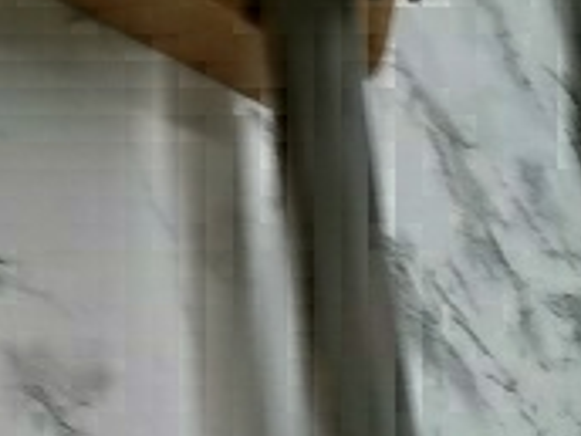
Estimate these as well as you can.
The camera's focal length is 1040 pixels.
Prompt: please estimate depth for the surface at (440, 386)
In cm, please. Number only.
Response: 23.7

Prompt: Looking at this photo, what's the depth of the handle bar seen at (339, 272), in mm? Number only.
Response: 156

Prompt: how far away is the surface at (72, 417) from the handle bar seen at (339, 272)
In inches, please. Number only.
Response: 1.8

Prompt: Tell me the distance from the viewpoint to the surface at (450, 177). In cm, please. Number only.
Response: 26.1

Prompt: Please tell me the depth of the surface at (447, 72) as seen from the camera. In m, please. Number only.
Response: 0.270

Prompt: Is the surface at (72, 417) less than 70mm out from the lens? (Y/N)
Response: N.

